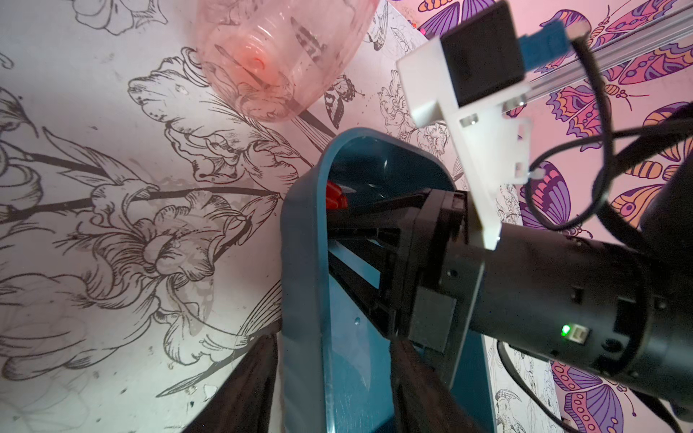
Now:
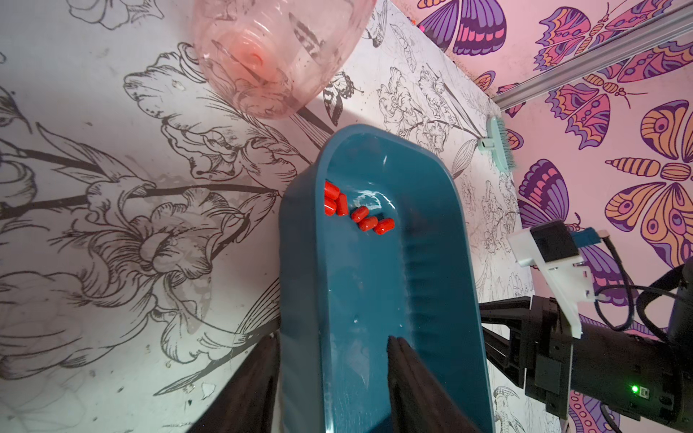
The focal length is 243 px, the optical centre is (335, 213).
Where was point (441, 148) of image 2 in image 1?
[442, 150]
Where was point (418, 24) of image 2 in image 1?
[419, 27]
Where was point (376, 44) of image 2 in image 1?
[377, 48]
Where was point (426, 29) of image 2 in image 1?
[427, 31]
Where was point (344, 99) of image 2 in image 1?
[346, 102]
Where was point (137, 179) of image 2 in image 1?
[141, 182]
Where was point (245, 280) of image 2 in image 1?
[247, 282]
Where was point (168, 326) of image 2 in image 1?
[171, 327]
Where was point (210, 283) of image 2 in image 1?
[212, 285]
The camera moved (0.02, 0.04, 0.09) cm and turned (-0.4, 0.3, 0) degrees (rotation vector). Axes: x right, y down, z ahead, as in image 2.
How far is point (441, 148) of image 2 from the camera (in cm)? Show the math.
In image 1: (442, 150)
Lens distortion: small
Without the rotation = (442, 150) rotated by (0.4, -0.3, 0) degrees = (441, 148)
Disparity in x = 441 - 441 = 0 px, too small to triangulate
Estimated depth: about 35.8 cm
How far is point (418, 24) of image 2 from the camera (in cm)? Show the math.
In image 1: (419, 27)
Lens distortion: small, but non-square pixels can throw off triangulation
Estimated depth: about 41.2 cm
